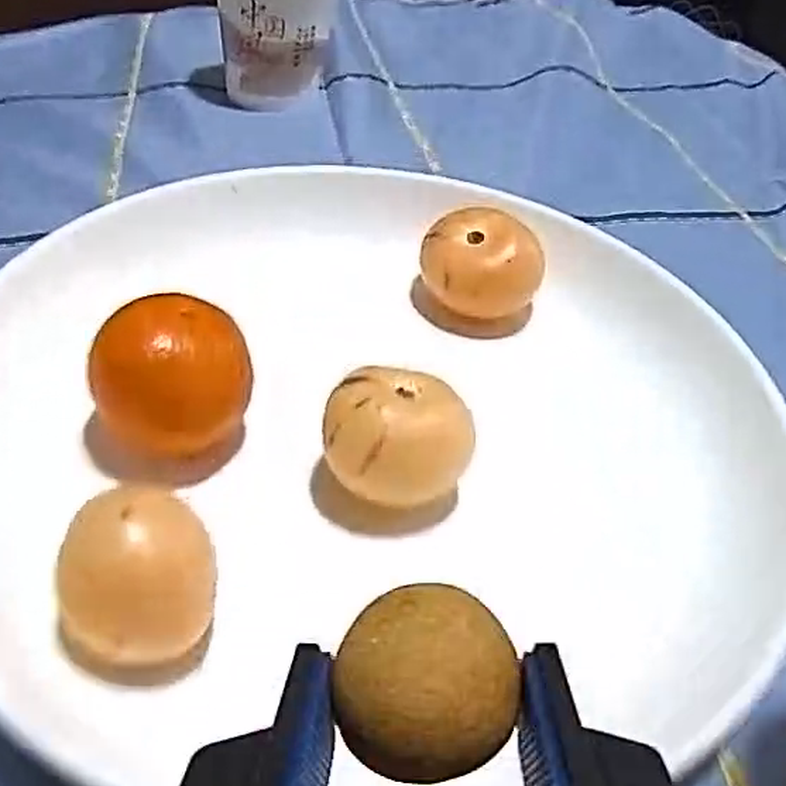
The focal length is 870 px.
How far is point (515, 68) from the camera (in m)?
0.520
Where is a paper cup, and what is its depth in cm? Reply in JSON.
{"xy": [277, 24], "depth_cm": 40.5}
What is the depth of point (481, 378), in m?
0.288
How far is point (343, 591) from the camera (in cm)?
22.2
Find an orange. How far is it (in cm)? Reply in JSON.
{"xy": [171, 374], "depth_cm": 22.0}
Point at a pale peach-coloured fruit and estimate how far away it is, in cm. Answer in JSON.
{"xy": [136, 575], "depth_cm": 18.0}
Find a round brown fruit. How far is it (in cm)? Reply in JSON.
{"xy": [425, 683], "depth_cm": 10.9}
